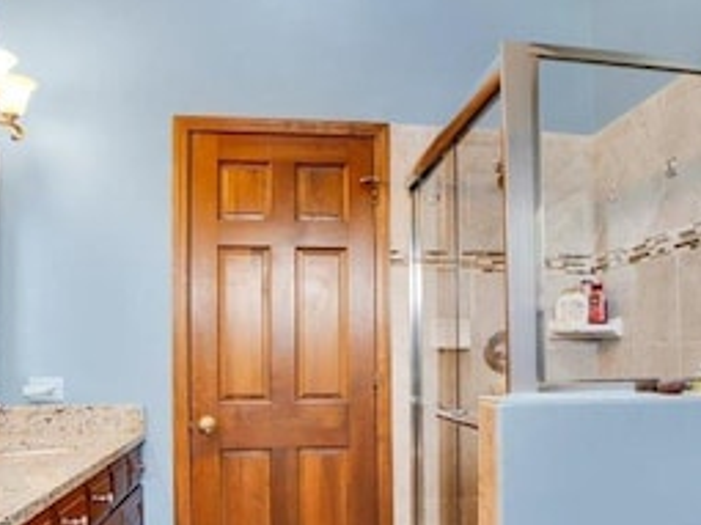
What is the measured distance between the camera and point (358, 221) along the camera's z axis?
105 inches

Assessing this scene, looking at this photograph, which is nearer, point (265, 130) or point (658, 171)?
point (658, 171)

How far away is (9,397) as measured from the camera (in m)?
2.46

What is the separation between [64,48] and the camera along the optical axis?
2700 mm

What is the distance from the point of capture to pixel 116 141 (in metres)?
2.66

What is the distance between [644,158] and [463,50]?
92 centimetres

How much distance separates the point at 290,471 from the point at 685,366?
57.5 inches

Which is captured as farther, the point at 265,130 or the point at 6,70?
the point at 265,130

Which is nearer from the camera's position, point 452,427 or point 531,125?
point 531,125

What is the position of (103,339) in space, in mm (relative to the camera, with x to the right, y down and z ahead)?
(-929, 308, 2549)

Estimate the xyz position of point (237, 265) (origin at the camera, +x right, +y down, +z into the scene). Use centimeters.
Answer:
(-43, 3, 262)

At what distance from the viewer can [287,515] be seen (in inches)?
97.8

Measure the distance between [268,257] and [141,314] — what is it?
0.53 metres

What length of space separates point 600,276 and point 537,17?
119 cm

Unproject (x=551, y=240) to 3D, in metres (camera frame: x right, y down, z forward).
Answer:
(0.81, -0.07, 2.64)

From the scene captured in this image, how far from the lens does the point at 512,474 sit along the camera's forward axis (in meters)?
1.38

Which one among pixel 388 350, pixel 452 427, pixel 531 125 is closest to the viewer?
pixel 531 125

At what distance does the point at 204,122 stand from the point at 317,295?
2.59 ft

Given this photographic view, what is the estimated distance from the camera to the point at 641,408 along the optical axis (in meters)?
1.44

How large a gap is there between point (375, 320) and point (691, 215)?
1.17m

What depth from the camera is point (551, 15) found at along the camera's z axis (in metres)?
2.97

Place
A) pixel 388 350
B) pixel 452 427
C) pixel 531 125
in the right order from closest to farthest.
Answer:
pixel 531 125, pixel 452 427, pixel 388 350

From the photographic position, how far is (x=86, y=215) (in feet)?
8.57
